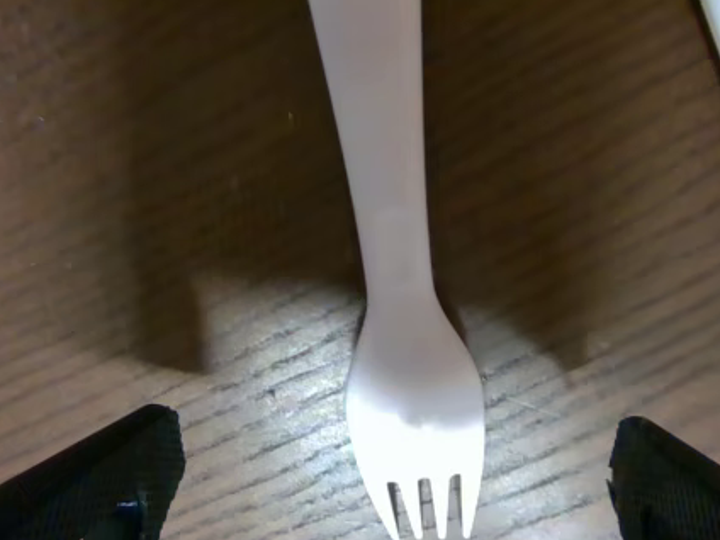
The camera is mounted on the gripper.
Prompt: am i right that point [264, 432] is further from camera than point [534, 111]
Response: yes

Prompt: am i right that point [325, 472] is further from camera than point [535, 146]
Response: yes

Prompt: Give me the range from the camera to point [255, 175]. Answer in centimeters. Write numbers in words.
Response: ten centimetres

